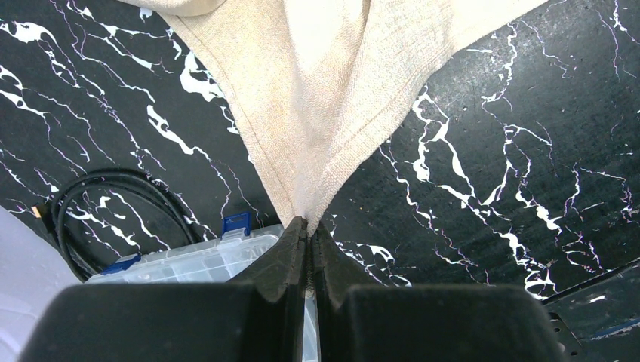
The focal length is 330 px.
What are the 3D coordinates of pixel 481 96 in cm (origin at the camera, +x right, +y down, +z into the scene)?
(12.5, -6.5, 24.1)

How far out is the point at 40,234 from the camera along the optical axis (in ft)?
1.11

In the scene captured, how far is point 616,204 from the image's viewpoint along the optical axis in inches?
10.40

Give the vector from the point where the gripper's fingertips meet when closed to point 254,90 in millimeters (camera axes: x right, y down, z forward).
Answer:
(-42, -88, 97)

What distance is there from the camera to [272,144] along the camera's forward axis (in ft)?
0.85

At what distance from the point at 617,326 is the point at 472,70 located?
0.982 ft

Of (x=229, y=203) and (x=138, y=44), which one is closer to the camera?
(x=138, y=44)

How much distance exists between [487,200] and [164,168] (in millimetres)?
284

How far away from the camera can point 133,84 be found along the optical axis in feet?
0.86

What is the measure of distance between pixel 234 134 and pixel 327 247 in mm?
193

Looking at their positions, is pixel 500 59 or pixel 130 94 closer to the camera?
pixel 500 59

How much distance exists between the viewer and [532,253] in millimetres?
292

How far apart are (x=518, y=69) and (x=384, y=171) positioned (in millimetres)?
120

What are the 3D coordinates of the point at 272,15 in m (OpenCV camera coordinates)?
(-0.029, -0.119, 0.228)

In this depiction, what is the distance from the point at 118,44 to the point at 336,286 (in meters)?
0.27

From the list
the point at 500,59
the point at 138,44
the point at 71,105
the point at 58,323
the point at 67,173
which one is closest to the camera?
the point at 58,323

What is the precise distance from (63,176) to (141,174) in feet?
0.26

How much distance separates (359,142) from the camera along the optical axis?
0.488 ft

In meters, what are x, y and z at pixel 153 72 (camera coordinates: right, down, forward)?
(-0.128, -0.089, 0.258)

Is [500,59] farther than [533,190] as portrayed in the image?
No

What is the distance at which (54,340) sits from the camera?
0.03 metres

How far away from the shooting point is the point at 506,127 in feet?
0.81

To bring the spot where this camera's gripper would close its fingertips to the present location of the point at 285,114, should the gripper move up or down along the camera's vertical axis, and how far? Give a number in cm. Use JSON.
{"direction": "up", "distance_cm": 7.1}

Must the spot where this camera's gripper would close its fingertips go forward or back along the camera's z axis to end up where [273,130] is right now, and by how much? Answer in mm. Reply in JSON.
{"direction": "forward", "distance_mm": 106}

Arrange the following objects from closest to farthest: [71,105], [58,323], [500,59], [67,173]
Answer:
[58,323] → [500,59] → [71,105] → [67,173]

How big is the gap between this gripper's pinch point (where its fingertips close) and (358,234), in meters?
0.16

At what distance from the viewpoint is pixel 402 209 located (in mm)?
287
